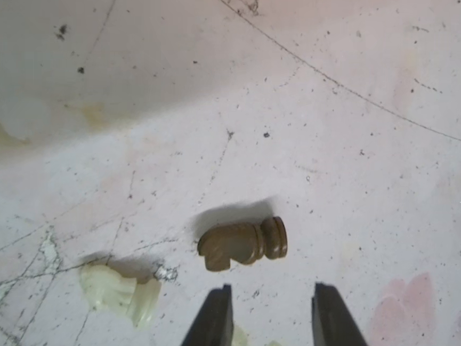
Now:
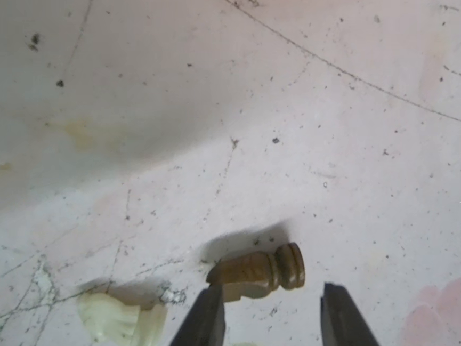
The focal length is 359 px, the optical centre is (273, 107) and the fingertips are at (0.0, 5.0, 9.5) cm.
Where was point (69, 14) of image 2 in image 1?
[94, 10]
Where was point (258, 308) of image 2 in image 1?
[242, 290]
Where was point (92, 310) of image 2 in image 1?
[93, 279]
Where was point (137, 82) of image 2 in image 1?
[148, 74]
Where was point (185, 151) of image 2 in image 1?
[186, 139]
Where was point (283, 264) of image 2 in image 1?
[268, 235]
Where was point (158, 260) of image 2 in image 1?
[154, 238]
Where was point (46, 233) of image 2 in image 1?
[56, 206]
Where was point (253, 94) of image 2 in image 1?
[249, 91]
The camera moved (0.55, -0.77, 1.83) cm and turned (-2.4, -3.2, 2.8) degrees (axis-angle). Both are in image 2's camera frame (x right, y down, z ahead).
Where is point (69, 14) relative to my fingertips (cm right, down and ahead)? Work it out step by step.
Same point in image 1: (94, 10)
Lens distortion: small
Corrected for the turn = (94, 10) rotated by (2.4, 3.2, -2.8) degrees = (112, 5)
Shift in x = 112 - 69 = 43 px
Pixels from centre = 112 - 273 = -161 px
Depth = (focal length · move right - pixels from centre · move ahead) / shift = (359 · 0.55 - (-161) · 1.83) / 43 = (197.45 - (-294.63)) / 43 = 492.08 / 43 = 11.4 cm
Right of the camera ≈ -6.5 cm
Down from the camera ≈ -2.8 cm
From the fingertips = (right, down, depth) - fingertips = (-6.5, -2.8, 11.4) - (0.0, 5.0, 9.5) = (-6.5, -7.8, 1.9) cm
Between the fingers? no
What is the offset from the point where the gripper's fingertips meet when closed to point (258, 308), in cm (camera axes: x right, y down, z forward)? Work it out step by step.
Same point in image 1: (242, 290)
Lens distortion: small
Corrected for the turn = (242, 290) rotated by (2.4, 3.2, -2.8) degrees = (271, 272)
Shift in y = 272 - 308 = -36 px
Pixels from centre = 272 - 107 = 165 px
Depth = (focal length · move down - pixels from centre · move ahead) / shift = (359 · (-0.77) - 165 · 1.83) / (-36) = (-276.43 - 301.95) / (-36) = -578.38 / (-36) = 16.1 cm
Right of the camera ≈ -0.7 cm
Down from the camera ≈ 8.5 cm
From the fingertips = (right, down, depth) - fingertips = (-0.7, 8.5, 16.1) - (0.0, 5.0, 9.5) = (-0.7, 3.5, 6.6) cm
Between the fingers? no
